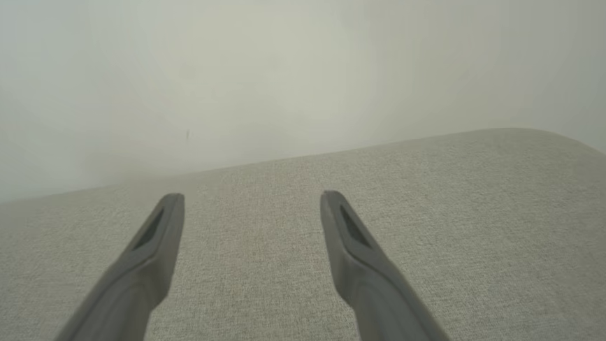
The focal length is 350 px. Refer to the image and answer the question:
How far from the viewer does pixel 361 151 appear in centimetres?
40.8

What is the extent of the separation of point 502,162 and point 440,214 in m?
0.125

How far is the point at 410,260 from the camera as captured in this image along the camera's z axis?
0.761ft

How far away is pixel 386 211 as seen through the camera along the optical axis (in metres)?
0.283

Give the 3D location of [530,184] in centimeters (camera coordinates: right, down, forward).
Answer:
(19.3, 1.3, 31.1)

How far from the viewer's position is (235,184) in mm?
352

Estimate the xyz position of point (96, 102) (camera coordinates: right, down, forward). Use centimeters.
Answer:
(-31.1, -10.4, 49.3)

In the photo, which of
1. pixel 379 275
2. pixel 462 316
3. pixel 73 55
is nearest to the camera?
pixel 379 275

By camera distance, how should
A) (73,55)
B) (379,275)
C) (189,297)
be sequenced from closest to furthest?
(379,275) → (189,297) → (73,55)

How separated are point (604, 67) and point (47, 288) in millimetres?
750

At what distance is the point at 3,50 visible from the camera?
0.450 m

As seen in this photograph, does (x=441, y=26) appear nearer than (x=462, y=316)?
No

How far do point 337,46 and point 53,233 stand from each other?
0.420m

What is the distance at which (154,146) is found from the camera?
52.9 centimetres

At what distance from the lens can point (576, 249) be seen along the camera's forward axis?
0.771 ft

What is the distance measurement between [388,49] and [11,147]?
60.2 cm

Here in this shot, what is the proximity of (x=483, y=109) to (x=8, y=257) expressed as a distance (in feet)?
2.061

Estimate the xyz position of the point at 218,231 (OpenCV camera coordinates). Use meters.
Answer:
(-0.069, 0.050, 0.273)

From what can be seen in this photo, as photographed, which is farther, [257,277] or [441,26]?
[441,26]

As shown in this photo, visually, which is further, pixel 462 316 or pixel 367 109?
pixel 367 109

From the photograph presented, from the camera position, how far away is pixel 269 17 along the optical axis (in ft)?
1.566

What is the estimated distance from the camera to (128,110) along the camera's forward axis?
1.649 ft

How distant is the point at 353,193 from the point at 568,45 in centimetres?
44.7
